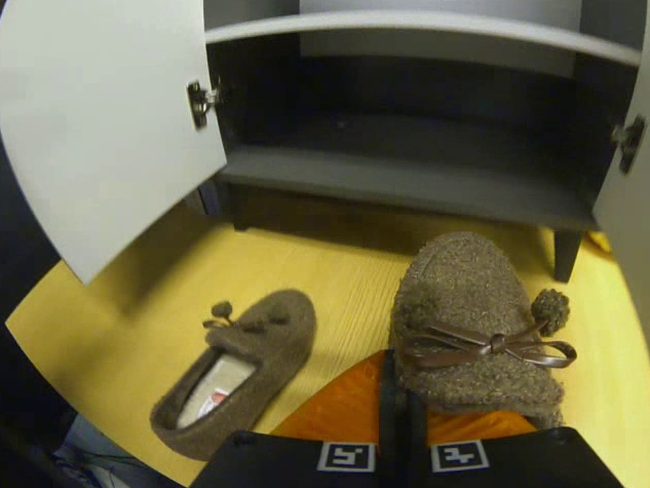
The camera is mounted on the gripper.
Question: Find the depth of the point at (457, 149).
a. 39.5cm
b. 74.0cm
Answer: a

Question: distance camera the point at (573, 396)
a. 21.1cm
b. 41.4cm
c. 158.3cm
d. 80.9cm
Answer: a

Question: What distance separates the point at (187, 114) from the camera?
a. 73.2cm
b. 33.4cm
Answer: b

